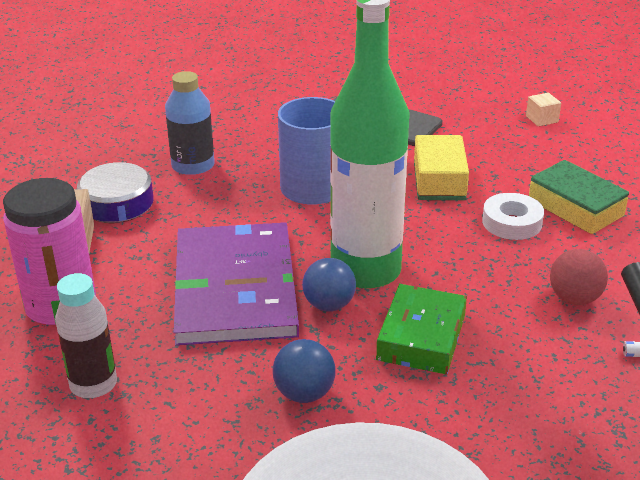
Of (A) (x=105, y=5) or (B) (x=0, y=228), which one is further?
(A) (x=105, y=5)

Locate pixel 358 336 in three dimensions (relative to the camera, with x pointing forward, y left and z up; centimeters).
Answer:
(96.9, -3.8, -9.5)

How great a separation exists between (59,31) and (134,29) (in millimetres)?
119

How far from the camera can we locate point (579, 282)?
3.186 ft

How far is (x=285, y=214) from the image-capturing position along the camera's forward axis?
3.753 feet

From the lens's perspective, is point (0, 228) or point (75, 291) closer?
point (75, 291)

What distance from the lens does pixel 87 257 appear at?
38.28 inches

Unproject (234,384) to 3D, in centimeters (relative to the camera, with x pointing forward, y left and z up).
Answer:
(91.5, 7.9, -13.4)

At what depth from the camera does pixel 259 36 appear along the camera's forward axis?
155.2 cm

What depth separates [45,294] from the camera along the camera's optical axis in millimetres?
955

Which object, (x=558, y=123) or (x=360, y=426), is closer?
(x=360, y=426)

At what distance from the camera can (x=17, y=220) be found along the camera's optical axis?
91.2 centimetres

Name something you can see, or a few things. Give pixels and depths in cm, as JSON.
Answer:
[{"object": "jar", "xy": [45, 242], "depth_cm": 92.1}, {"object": "ball", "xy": [329, 284], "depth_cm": 96.6}]

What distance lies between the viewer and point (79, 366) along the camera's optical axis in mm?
879

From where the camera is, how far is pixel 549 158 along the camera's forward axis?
4.079 ft

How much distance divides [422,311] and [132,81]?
0.667 m

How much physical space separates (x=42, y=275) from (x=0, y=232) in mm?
205

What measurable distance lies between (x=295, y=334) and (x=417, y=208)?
0.264 m
